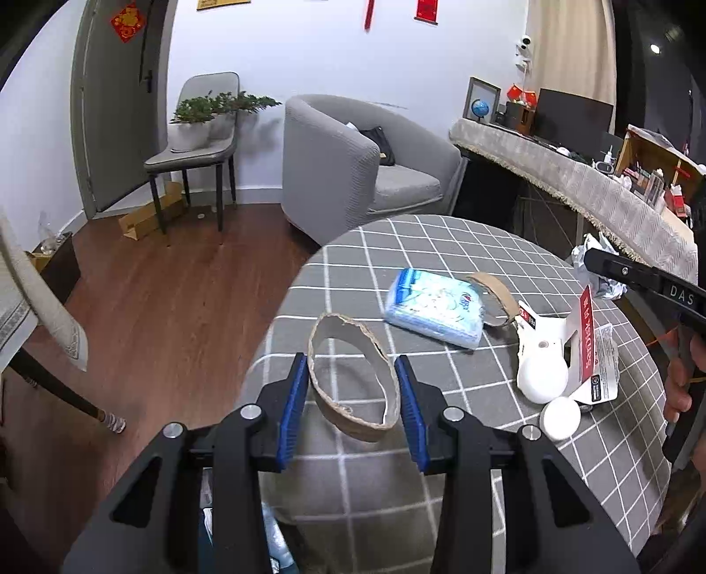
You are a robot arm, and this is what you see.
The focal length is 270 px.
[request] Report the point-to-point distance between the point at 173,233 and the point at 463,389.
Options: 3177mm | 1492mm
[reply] 1492mm
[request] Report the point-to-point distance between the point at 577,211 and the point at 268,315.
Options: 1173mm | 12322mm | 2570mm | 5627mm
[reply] 1173mm
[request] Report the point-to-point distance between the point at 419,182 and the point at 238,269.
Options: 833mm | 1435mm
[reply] 833mm
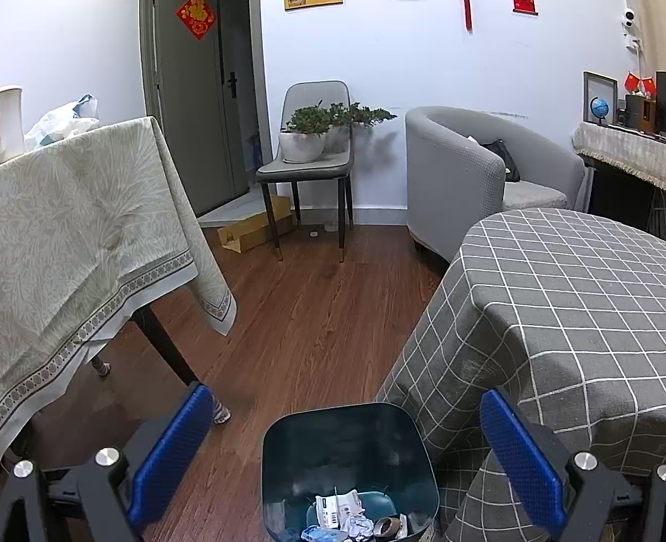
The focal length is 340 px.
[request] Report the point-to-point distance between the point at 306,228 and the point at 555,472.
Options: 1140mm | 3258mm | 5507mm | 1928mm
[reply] 1928mm
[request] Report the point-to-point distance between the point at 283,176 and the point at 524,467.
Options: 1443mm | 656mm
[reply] 1443mm
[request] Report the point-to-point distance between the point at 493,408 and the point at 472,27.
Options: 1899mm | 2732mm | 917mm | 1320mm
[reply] 1899mm
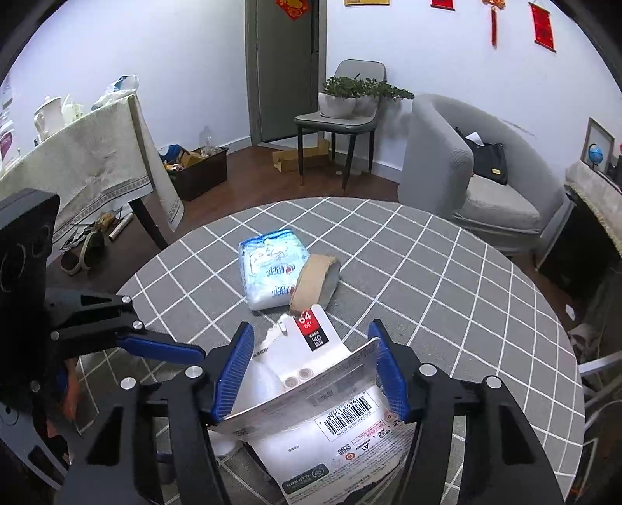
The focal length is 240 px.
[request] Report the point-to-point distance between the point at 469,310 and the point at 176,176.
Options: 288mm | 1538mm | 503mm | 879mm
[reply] 1538mm
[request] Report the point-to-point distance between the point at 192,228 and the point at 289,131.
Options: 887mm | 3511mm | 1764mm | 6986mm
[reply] 1764mm
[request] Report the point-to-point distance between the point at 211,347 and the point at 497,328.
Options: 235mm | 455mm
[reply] 235mm
